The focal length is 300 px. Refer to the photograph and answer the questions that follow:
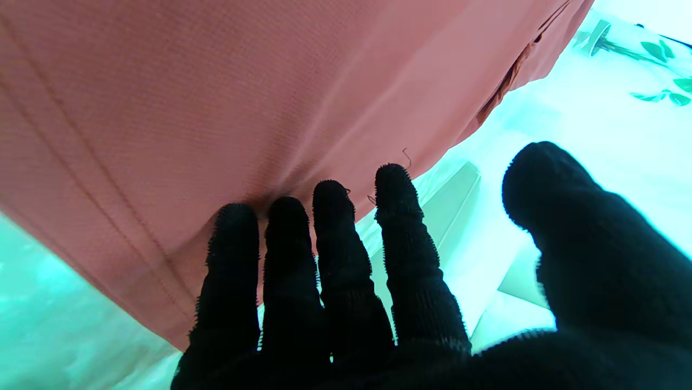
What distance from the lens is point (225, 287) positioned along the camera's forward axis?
9.5 cm

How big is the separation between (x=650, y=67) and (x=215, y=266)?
1115 millimetres

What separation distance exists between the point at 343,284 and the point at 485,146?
20.70 inches

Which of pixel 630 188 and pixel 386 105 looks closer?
pixel 386 105

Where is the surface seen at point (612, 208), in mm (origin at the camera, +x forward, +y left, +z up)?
(57, -52, -3)

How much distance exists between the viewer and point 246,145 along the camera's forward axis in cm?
11.6

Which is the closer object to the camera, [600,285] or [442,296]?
[600,285]

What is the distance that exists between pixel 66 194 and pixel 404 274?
104 millimetres

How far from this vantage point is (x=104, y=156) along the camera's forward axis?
0.08 m

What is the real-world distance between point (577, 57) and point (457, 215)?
0.68m

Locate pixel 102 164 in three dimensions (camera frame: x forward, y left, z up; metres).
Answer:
(0.084, 0.070, 0.009)

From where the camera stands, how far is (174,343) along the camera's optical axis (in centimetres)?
16.6

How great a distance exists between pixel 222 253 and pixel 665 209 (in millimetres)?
675

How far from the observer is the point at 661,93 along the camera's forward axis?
67.6cm

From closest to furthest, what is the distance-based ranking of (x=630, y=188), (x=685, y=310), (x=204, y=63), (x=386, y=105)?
(x=685, y=310) → (x=204, y=63) → (x=386, y=105) → (x=630, y=188)

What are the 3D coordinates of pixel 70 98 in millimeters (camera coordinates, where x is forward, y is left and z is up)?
(70, 67, 23)

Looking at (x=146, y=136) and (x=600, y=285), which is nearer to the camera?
(x=600, y=285)

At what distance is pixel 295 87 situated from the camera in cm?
11.4

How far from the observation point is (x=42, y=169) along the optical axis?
2.94 inches

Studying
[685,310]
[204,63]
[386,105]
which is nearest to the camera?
[685,310]

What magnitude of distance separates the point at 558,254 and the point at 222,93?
102 millimetres

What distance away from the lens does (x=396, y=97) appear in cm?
18.4

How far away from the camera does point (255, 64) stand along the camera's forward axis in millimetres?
97
